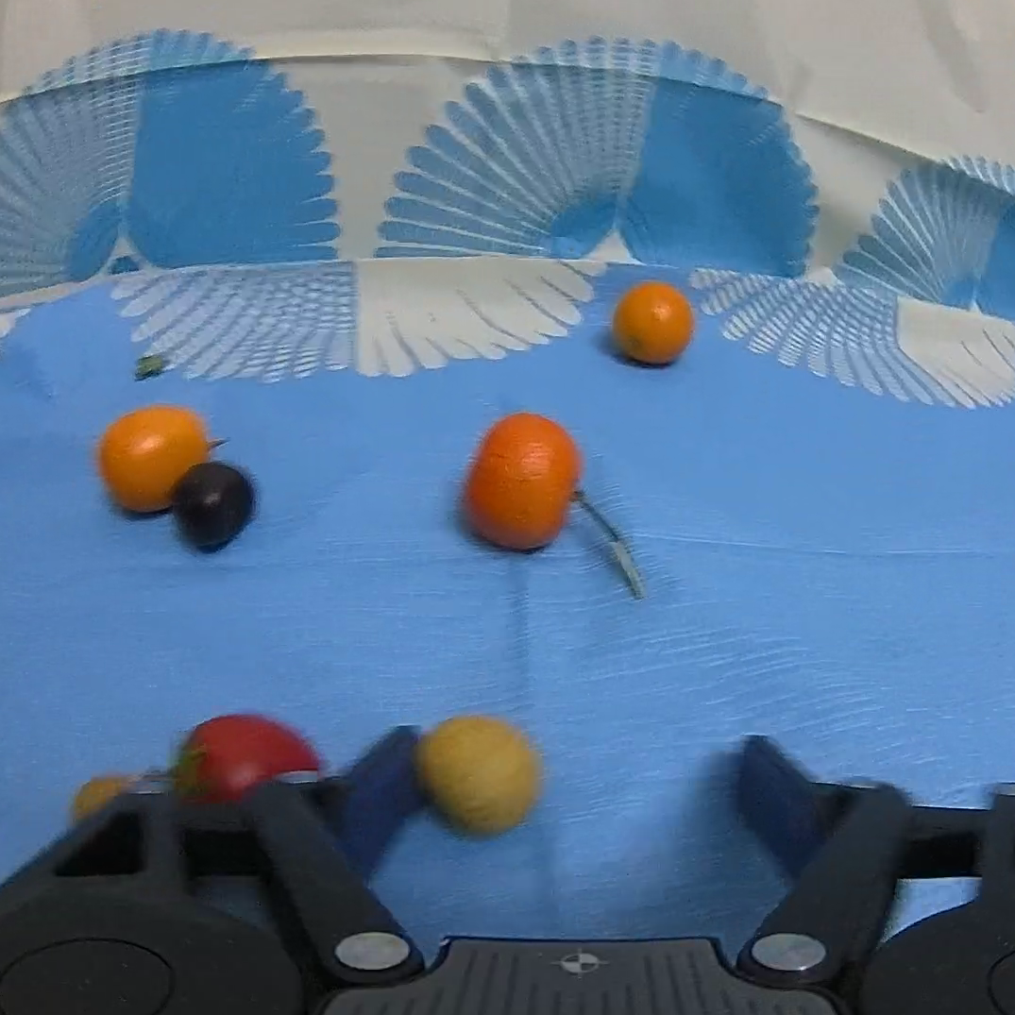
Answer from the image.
Determine whether the orange near 523,476 is wider than 1.4 centimeters.
yes

Based on this photo, what's the distance between the orange near 523,476 and the red round fruit near 235,752, in cm? No need to be exact. Number only.
10

farther from camera: the orange near 523,476 or the red round fruit near 235,752?
orange

